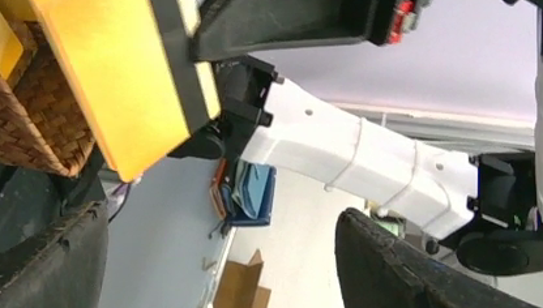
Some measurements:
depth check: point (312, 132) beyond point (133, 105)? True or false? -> true
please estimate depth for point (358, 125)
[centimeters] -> 46.6
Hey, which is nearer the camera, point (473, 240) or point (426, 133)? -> point (473, 240)
